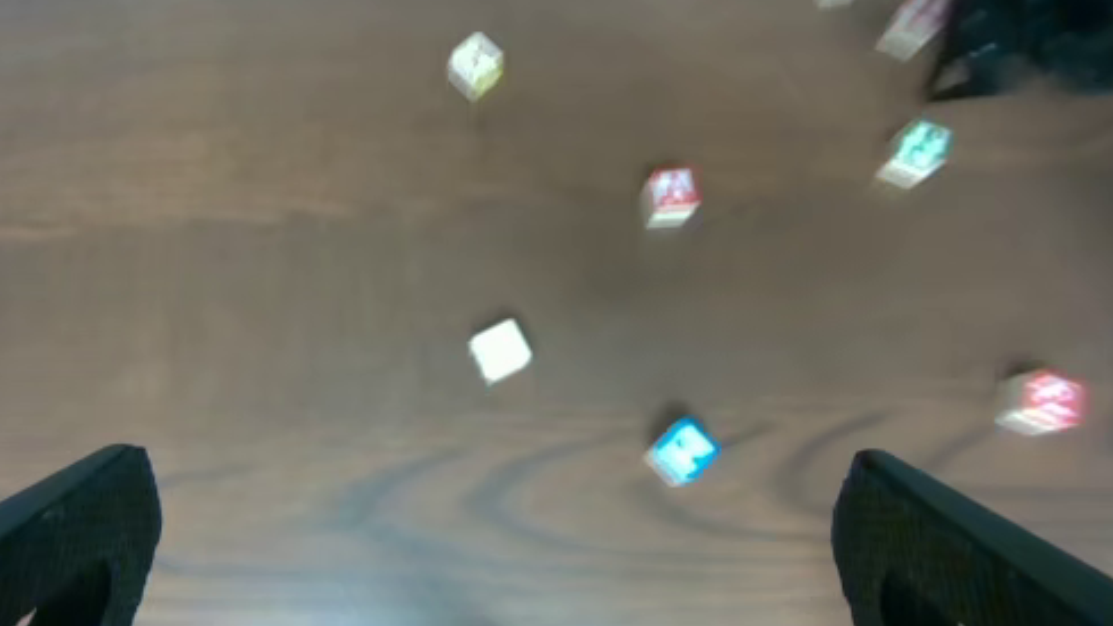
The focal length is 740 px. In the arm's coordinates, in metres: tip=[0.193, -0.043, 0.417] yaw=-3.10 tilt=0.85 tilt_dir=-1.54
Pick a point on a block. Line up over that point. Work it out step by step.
Block: at (497, 347)
Going straight down, the gripper lands at: (478, 518)
Error right in the picture ≈ 0.011 m
Error up in the picture ≈ 0.110 m
Picture right, in the arm's axes = (cos(yaw), sin(yaw)) = (cos(-3.10), sin(-3.10)) = (-0.999, -0.042)
Picture up, in the arm's axes = (-sin(yaw), cos(yaw)) = (0.042, -0.999)
Move = error right · picture right + error up · picture up = 0.011 · (-0.999, -0.042) + 0.110 · (0.042, -0.999) = (-0.006, -0.110) m
Target = tip + move = (0.193, -0.043) + (-0.006, -0.110) = (0.187, -0.153) m
Length of the move = √((-0.006)² + (-0.110)²) = 0.110 m
Lined up before moving (within 0.02 m)? 0.110 ≥ 0.02, so no
